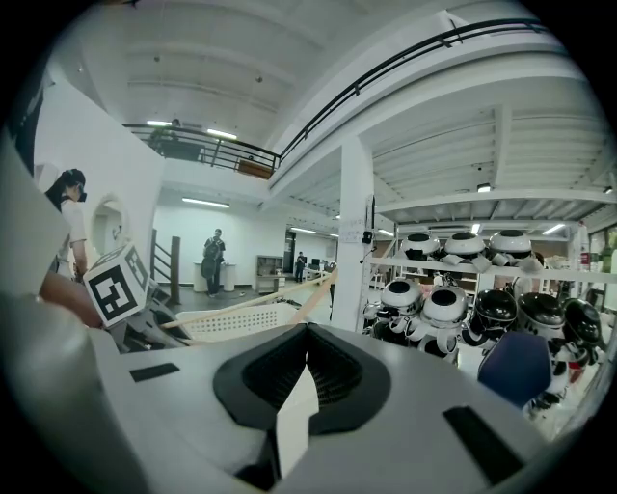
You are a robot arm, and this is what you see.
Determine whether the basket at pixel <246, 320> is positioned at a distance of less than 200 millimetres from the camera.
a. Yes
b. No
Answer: b
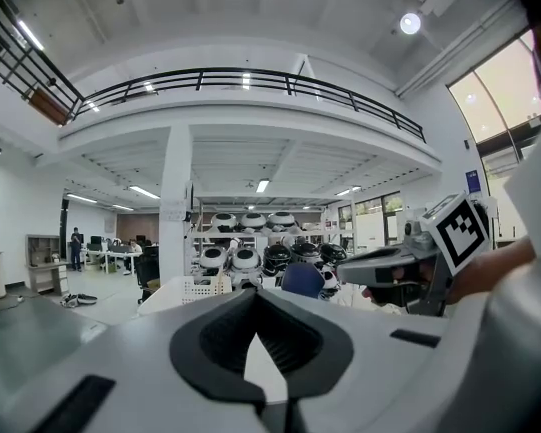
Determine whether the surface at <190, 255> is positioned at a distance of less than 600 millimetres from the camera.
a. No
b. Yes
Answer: a
